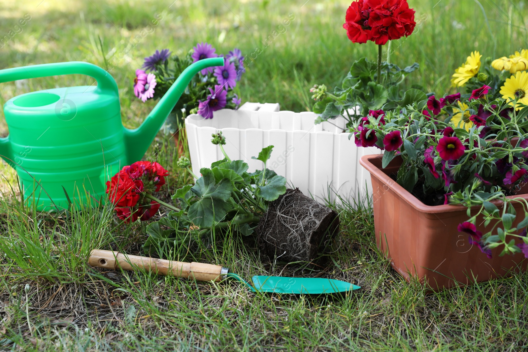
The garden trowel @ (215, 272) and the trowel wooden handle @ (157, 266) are 0.066 meters apart.
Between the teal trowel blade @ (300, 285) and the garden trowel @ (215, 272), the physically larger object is the garden trowel.
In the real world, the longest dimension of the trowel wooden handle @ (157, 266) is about 0.154 meters.
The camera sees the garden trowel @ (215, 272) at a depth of 0.684 meters.
